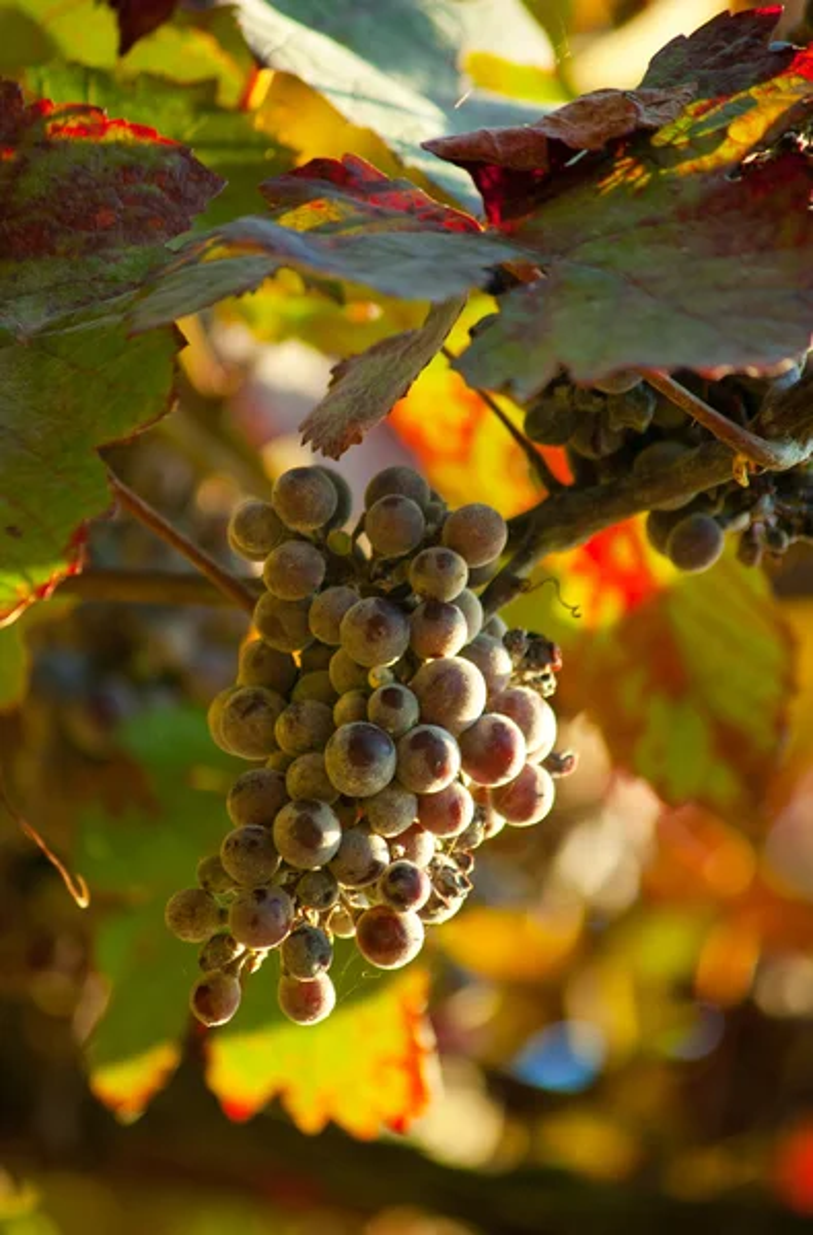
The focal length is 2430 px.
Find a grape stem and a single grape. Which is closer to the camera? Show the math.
Grape stem: at (182, 544), depth: about 56.2 cm
Single grape: at (449, 692), depth: about 45.5 cm
Compare the depths: 45.5 < 56.2
Closer: single grape
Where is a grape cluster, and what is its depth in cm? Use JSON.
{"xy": [365, 735], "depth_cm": 44.8}
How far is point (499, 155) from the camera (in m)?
0.464
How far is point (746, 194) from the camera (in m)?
0.445
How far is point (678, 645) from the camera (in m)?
0.662
